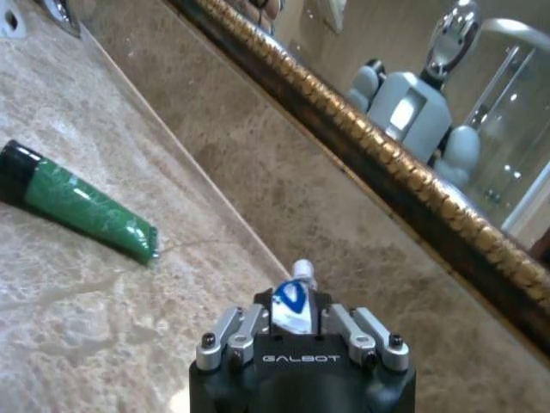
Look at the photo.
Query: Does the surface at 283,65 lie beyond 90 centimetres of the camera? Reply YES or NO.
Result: NO.
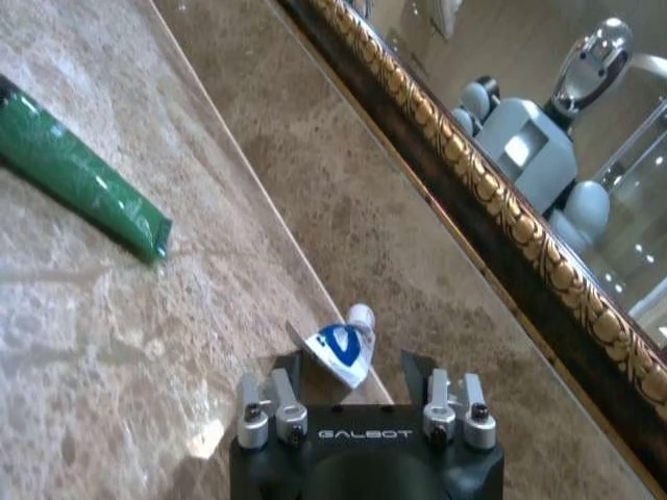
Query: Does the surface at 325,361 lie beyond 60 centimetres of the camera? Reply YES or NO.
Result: NO.
